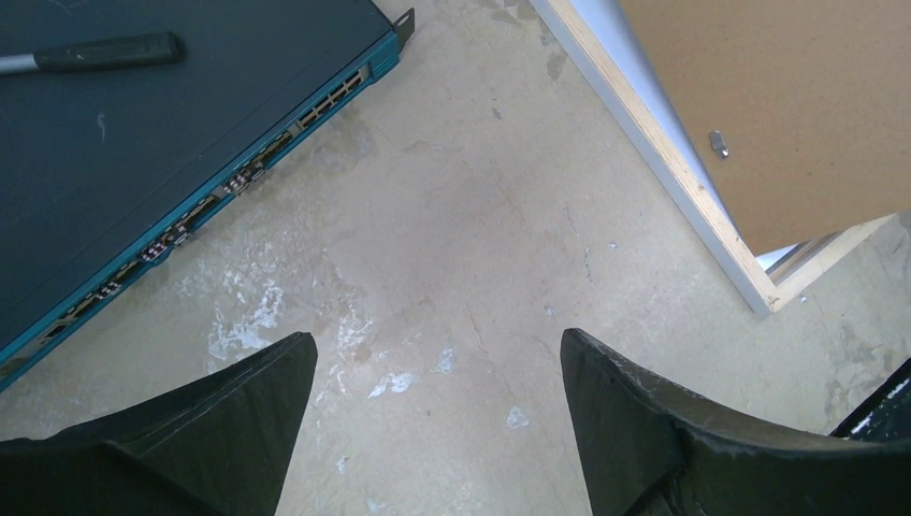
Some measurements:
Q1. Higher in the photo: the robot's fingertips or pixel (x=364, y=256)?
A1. Pixel (x=364, y=256) is higher in the photo.

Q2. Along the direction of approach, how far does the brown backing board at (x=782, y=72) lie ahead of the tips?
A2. 22.1 cm from the fingertips.

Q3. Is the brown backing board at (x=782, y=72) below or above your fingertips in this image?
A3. In the image, the brown backing board at (x=782, y=72) is above the fingertips.

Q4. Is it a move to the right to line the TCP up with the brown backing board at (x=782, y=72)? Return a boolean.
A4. true

